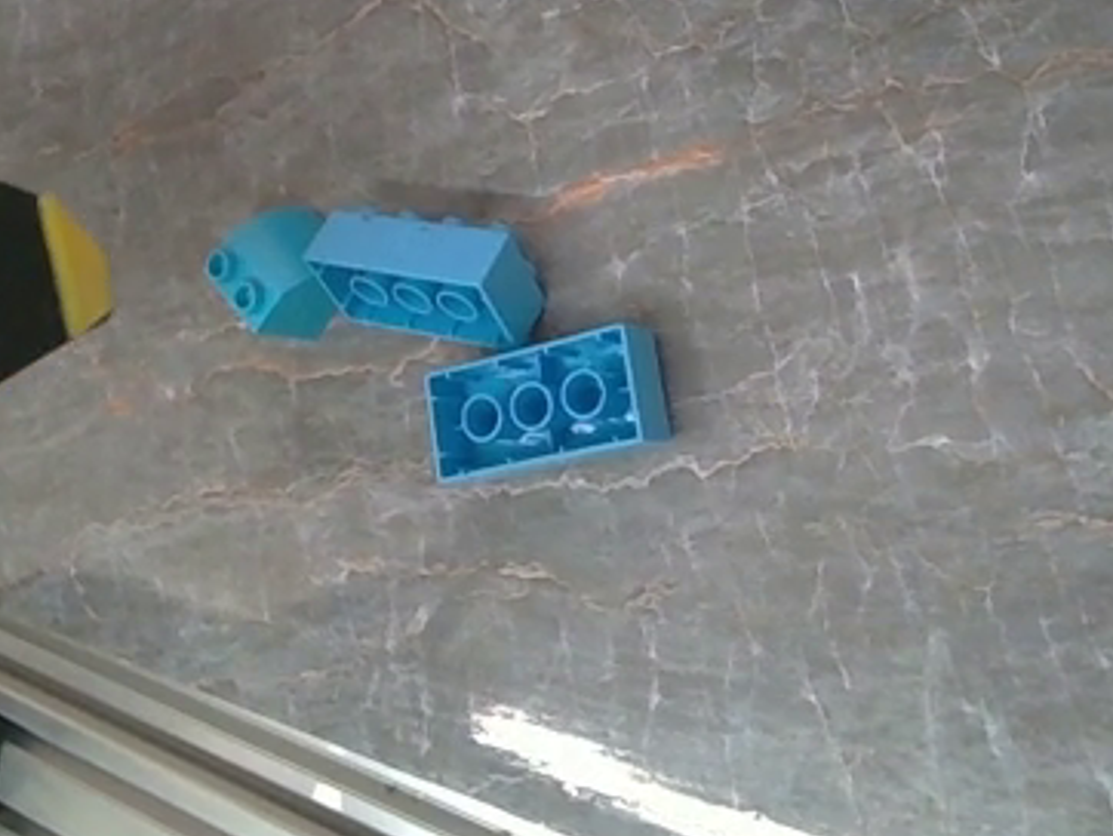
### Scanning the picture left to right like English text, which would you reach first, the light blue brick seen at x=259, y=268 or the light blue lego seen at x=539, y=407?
the light blue brick

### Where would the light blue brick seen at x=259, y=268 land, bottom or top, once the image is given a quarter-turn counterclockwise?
bottom

